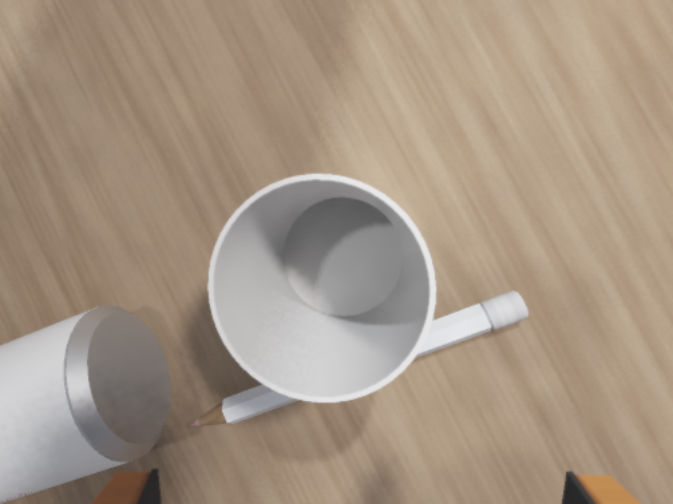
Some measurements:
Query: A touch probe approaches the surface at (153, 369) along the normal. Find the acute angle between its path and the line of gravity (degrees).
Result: 90
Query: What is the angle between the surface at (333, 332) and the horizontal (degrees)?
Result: 87
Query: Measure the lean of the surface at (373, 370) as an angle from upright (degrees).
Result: 2
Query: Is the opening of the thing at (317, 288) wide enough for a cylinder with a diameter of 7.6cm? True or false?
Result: False.
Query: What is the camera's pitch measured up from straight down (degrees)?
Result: 8
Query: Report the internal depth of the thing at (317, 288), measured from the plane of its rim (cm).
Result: 6.5
